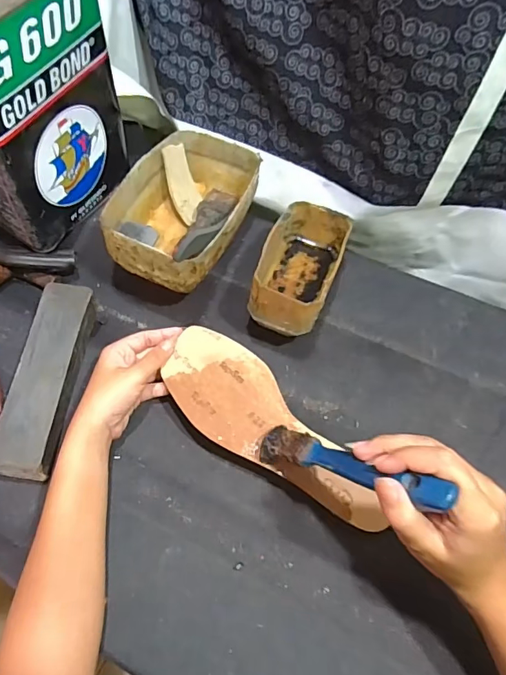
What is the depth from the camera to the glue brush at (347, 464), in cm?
33.1
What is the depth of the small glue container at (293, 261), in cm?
49.0
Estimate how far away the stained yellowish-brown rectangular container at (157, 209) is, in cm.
52.7
